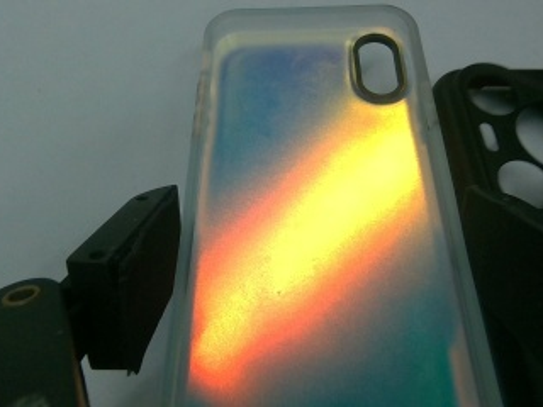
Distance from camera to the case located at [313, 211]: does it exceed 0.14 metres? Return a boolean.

false

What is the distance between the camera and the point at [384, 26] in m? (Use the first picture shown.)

0.123 metres

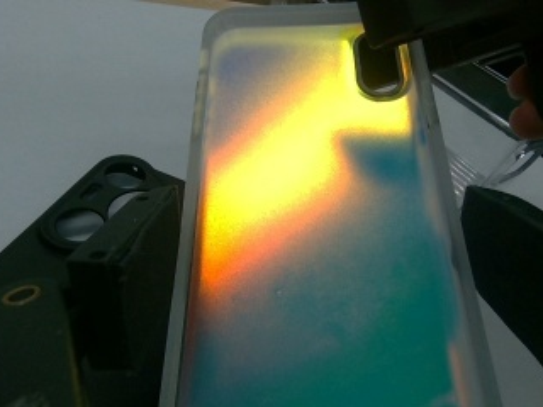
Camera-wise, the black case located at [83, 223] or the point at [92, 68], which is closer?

the black case located at [83, 223]

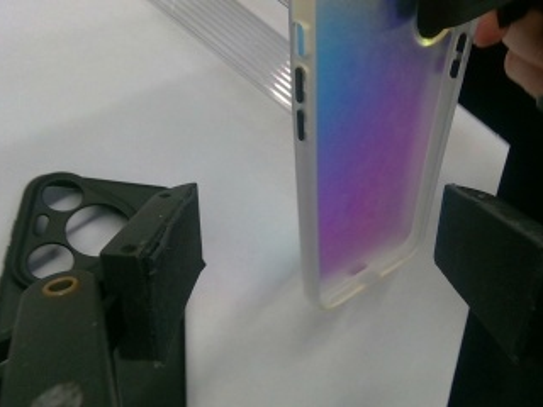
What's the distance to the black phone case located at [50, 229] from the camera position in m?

0.172 metres

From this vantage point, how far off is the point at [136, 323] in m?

0.071 metres

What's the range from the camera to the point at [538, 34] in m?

0.167 metres

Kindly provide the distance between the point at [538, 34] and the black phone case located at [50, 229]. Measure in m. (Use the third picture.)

0.245 metres

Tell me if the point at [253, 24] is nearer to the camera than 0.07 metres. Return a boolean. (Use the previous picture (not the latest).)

false

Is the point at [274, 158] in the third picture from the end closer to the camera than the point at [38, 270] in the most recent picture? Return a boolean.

true

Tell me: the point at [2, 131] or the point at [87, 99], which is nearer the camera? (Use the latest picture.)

the point at [2, 131]

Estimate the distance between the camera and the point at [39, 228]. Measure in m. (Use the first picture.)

0.119 metres

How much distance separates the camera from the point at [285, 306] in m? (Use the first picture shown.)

0.086 metres

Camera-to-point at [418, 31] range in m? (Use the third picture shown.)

0.124 metres

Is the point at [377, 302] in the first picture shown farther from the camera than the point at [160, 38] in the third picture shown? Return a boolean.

false

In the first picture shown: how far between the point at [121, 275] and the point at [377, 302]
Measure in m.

0.055 metres

